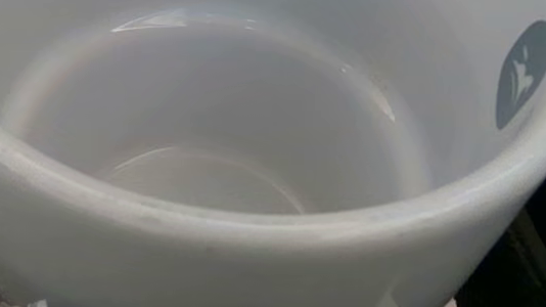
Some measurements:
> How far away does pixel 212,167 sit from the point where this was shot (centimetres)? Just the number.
13.8
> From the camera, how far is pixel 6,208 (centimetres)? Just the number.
6.4
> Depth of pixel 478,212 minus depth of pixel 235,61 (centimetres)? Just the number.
-6.7
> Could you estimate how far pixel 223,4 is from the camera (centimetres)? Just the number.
13.1
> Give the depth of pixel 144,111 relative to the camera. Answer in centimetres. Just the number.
13.4
